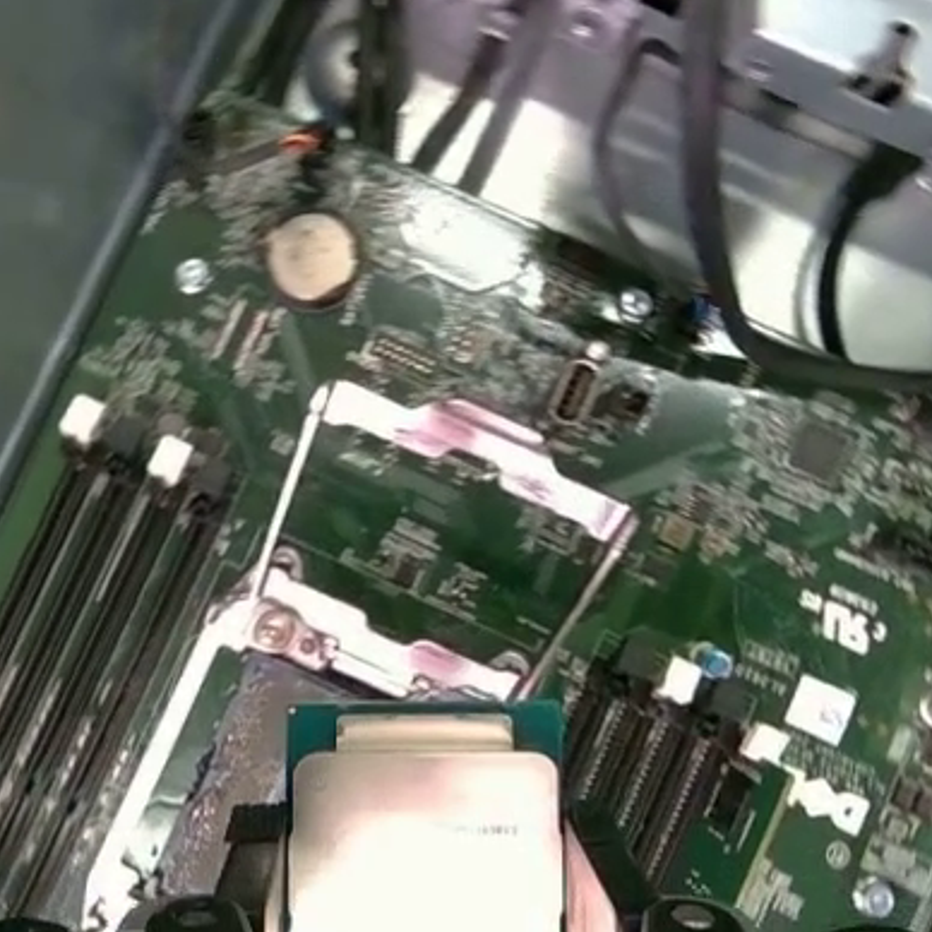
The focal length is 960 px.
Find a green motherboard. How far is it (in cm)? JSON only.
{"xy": [856, 594], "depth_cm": 21.3}
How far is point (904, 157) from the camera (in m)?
0.225
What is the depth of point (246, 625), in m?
0.208
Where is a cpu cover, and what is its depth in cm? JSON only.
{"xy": [440, 428], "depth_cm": 21.3}
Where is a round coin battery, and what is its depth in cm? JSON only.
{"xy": [308, 258], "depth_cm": 21.3}
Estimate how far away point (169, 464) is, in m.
0.197
